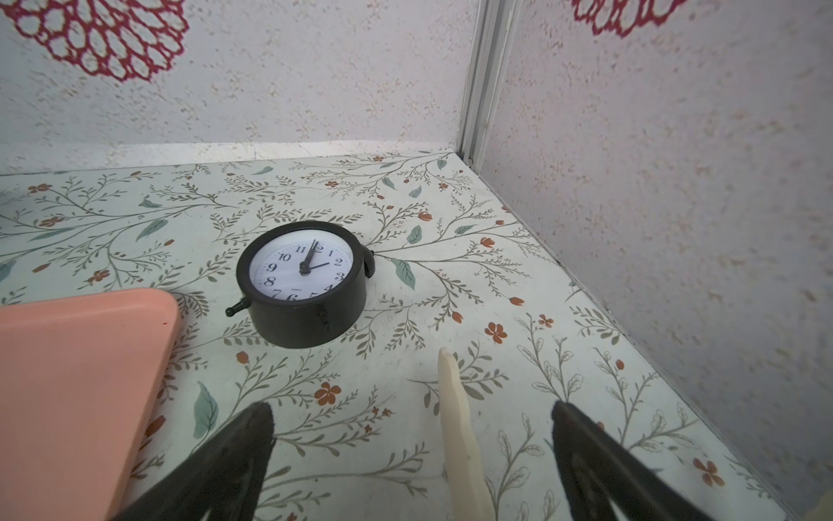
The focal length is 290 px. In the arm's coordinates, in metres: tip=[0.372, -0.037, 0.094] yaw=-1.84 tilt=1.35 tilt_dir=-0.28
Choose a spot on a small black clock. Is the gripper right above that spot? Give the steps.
Small black clock: pixel (302, 279)
Going straight down, the gripper lands at: (402, 497)
Gap right in the image ≈ -0.075 m
Gap up in the image ≈ 0.112 m
Image right, in the arm's axes = (cos(yaw), sin(yaw)) = (cos(-1.84), sin(-1.84)) = (-0.266, -0.964)
Image up, in the arm's axes = (-sin(yaw), cos(yaw)) = (0.964, -0.266)
Move = gap right * image right + gap up * image up = -0.075 * (-0.266, -0.964) + 0.112 * (0.964, -0.266) = (0.128, 0.043) m
Goal = tip + move = (0.372, -0.037) + (0.128, 0.043) = (0.500, 0.006) m
Length of the move = sqrt(0.128^2 + 0.043^2) = 0.135 m
Lined up (within 0.02 m)? 0.135 >= 0.02, so no
